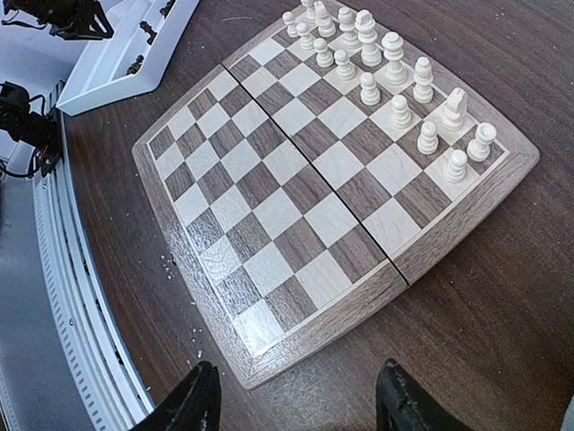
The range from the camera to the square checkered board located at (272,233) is 22.7 centimeters.
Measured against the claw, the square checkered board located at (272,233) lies left.
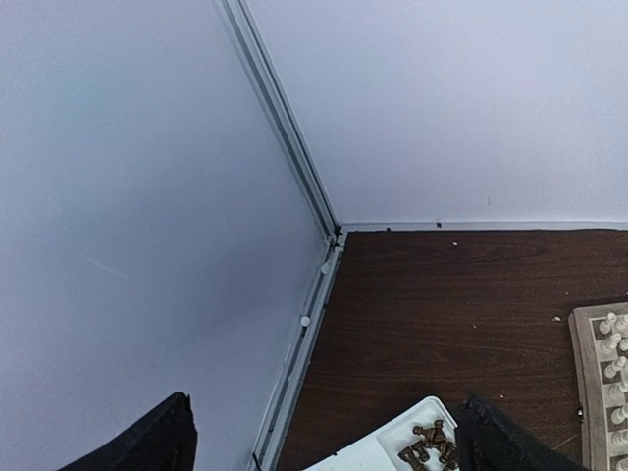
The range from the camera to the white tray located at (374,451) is 34.5 centimeters.
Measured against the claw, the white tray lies right.
